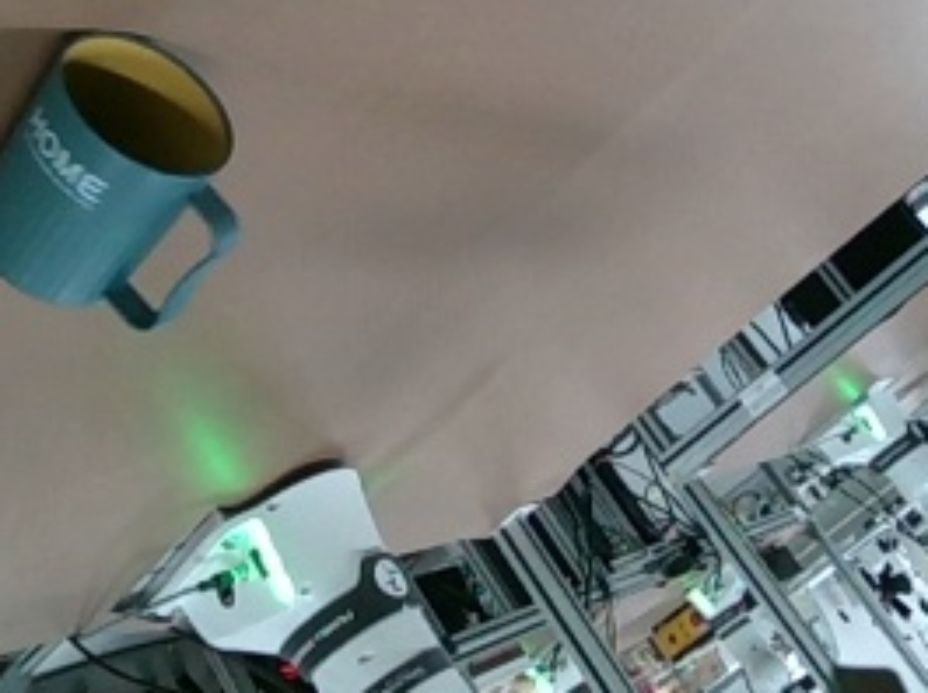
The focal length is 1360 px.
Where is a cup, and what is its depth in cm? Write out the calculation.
Position in the image: (124, 138)
Edge pixels: (54, 302), (191, 74)
Apparent span = √((191 - 54)² + (302 - 74)²) = 266 px
Actual span ≈ 12.0 cm
Distance = focal length · actual span / apparent span = 1360 · 12.0 / 266 = 61.4 cm
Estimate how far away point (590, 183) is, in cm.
104.7
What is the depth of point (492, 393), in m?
1.332
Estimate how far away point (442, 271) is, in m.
1.012
